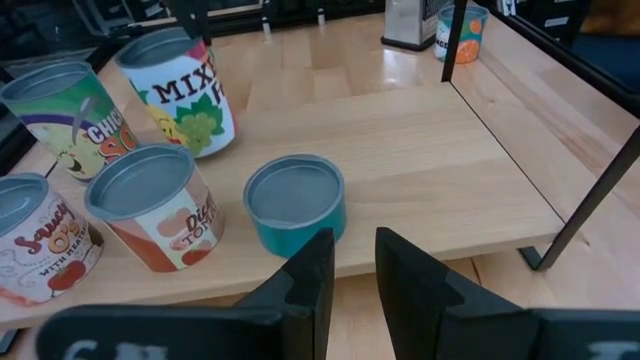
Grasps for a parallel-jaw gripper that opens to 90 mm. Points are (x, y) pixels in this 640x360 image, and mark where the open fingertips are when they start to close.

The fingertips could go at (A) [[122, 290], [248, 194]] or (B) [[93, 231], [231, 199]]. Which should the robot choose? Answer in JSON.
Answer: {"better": "B", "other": "slips"}

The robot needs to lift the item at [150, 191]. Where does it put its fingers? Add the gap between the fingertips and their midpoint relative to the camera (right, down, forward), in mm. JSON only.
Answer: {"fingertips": [[100, 252], [222, 179]], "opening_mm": 86, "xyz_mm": [-105, 20, 215]}

